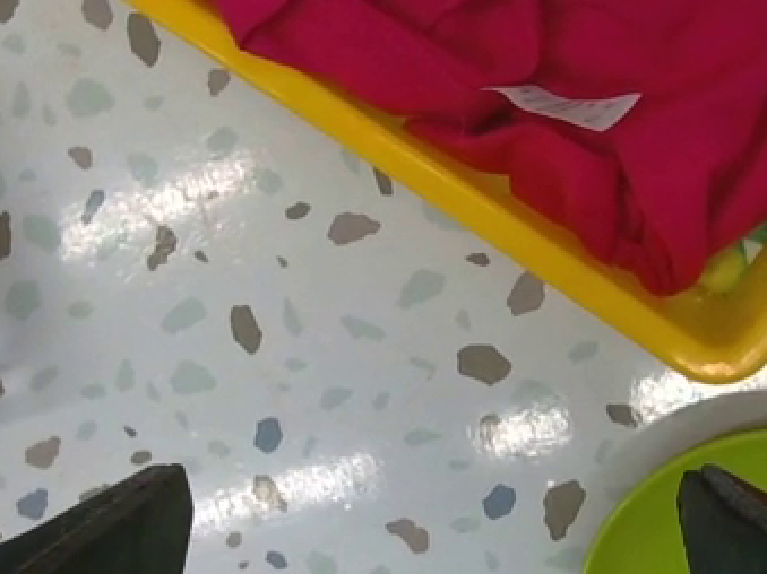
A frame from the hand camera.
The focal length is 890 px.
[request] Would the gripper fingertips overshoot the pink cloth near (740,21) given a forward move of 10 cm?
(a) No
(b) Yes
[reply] (a) No
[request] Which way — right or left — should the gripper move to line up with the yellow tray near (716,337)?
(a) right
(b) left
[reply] (a) right
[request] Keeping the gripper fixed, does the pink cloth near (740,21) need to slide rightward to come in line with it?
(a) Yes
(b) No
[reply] (b) No
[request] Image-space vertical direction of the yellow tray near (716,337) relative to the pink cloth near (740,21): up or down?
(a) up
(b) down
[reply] (b) down
